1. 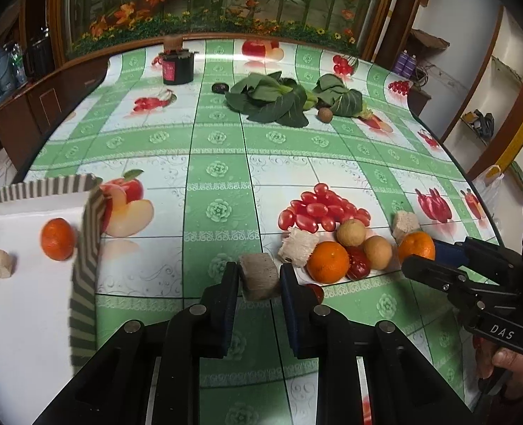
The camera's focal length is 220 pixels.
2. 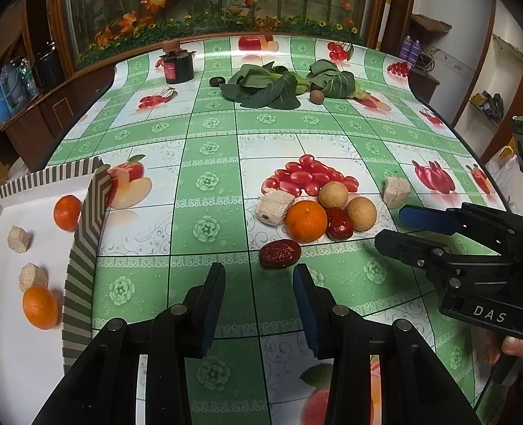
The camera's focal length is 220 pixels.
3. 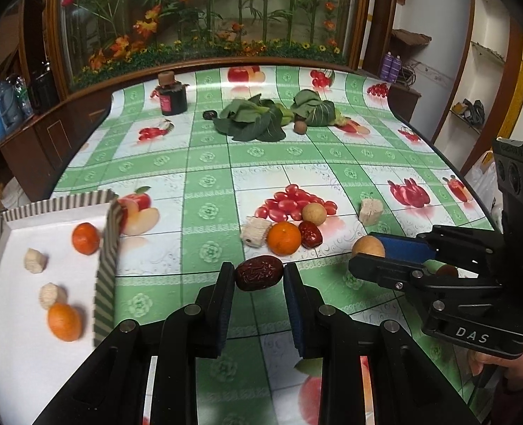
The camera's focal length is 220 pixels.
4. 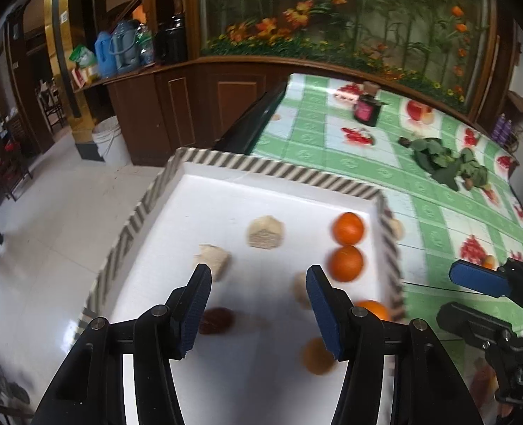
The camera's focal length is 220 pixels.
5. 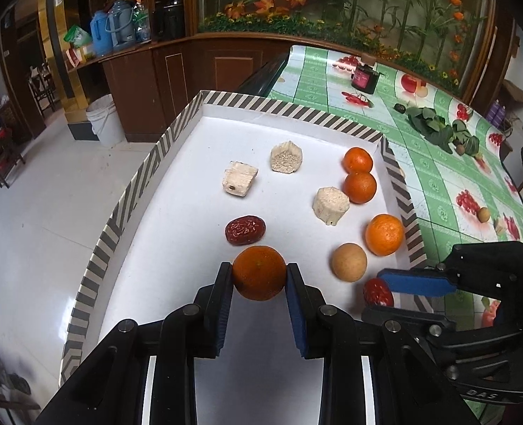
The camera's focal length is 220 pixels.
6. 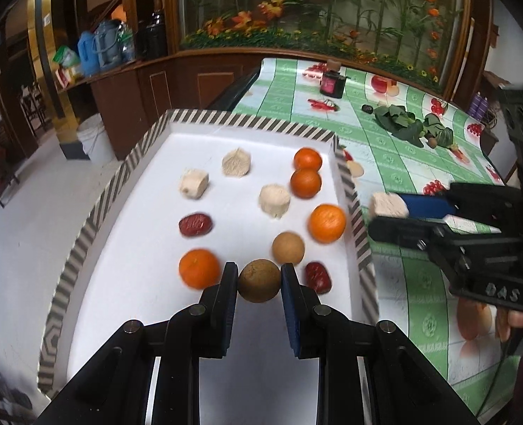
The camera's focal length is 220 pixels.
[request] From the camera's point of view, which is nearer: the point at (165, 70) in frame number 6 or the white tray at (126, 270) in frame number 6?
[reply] The white tray at (126, 270) in frame number 6, I think.
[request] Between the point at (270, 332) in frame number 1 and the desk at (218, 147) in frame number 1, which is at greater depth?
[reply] The desk at (218, 147) in frame number 1, I'd say.
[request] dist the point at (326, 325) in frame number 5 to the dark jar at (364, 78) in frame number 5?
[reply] 19.4 inches
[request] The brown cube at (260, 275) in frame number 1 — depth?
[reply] Maybe 4.4 inches.
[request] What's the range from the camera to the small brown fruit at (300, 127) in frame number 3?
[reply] The depth is 13.4 inches.
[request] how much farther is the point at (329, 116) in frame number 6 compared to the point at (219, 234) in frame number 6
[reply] 7.2 inches farther.
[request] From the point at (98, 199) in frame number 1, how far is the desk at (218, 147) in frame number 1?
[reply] That's roughly 5.2 inches.
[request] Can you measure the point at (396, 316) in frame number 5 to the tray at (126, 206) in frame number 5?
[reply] It comes to 7.1 inches.
